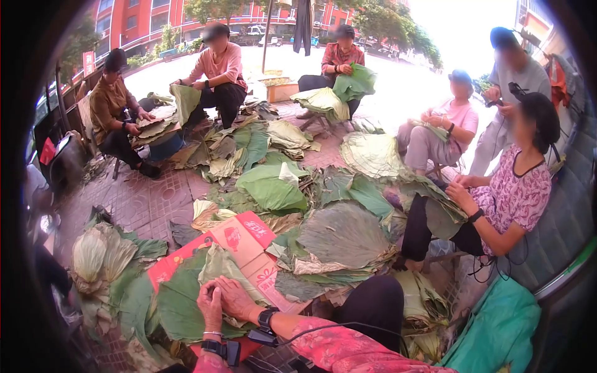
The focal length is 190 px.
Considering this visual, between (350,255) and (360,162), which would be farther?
(360,162)

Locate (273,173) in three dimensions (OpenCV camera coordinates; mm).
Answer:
(-222, -101, 984)

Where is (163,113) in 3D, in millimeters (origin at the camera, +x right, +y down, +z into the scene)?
(-1101, -567, 958)

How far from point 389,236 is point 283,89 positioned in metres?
1.832

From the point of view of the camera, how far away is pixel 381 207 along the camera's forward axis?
1034 millimetres

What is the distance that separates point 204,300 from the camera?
0.356m

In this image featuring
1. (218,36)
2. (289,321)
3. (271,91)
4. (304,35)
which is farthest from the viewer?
(271,91)

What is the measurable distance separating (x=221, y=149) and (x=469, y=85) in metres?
1.728

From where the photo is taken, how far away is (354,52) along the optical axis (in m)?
1.372

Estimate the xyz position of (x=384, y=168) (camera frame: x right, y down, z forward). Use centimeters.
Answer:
(47.3, -16.2, 125.3)

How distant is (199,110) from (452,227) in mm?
1841

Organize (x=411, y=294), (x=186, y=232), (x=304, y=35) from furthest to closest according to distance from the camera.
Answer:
(x=304, y=35), (x=186, y=232), (x=411, y=294)

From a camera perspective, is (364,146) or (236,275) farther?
(364,146)

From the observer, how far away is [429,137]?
1073mm

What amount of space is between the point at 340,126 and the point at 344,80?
1.676 feet

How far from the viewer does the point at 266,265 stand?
542 millimetres

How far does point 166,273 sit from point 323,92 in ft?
5.001

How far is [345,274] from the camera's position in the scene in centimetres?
54.7

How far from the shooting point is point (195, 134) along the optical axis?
50.36 inches

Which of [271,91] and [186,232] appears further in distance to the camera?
[271,91]

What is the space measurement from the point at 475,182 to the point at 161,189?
1.742 m

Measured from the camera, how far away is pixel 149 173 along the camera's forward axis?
0.914m

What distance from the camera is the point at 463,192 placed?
544 mm
